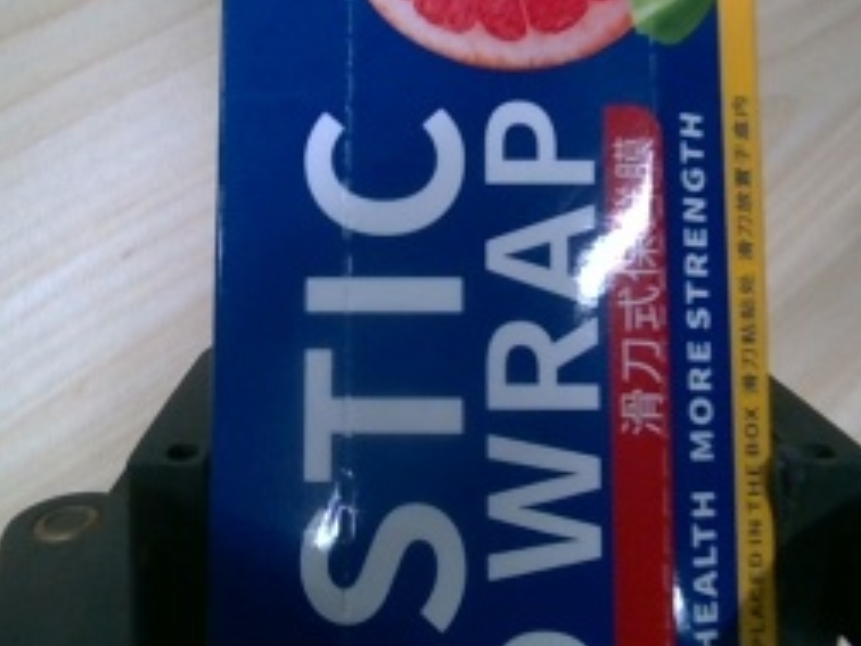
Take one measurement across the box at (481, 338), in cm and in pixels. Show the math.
Actual size ≈ 5.3 cm
Edge pixels: (216, 338), (763, 338)
Size in the image = 763 − 216 = 547 px
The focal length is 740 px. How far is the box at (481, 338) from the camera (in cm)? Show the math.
Distance = focal length × actual size ÷ size in the image = 740 × 5.3 ÷ 547 = 7.2 cm
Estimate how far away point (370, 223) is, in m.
0.070
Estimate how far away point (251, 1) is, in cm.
7.2
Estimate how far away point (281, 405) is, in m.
0.070
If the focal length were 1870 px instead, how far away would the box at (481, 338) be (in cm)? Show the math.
Distance = focal length × actual size ÷ size in the image = 1870 × 5.3 ÷ 547 = 18.1 cm
